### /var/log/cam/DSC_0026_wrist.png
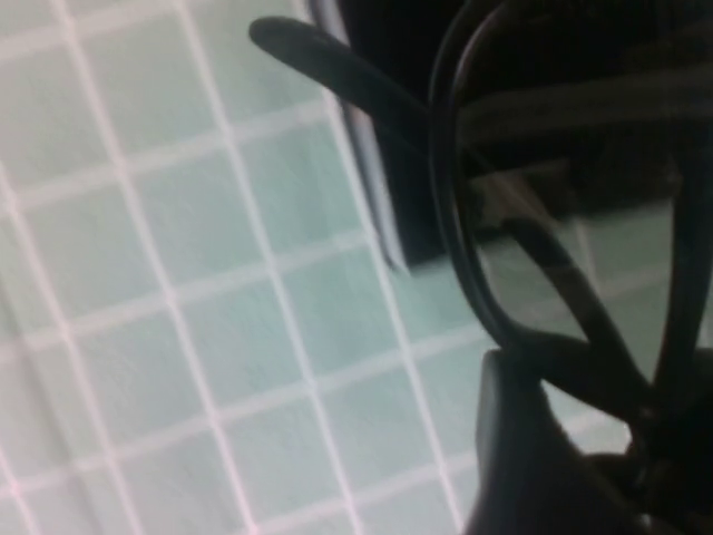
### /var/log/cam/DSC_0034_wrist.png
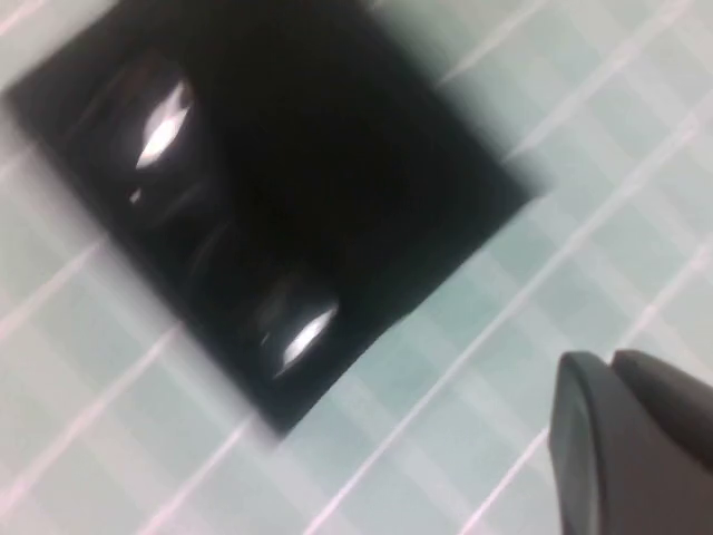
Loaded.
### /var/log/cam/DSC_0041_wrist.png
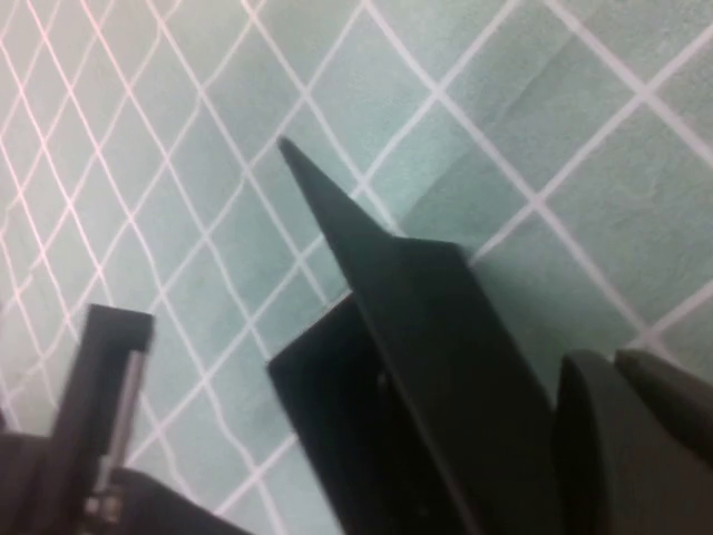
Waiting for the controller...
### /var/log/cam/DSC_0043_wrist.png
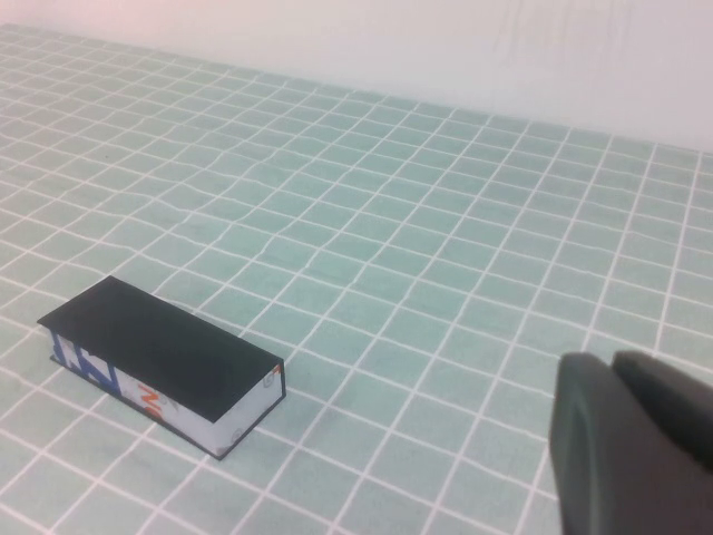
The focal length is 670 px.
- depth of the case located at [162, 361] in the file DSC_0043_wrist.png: 454 millimeters
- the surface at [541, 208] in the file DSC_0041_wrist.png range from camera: 207 millimeters
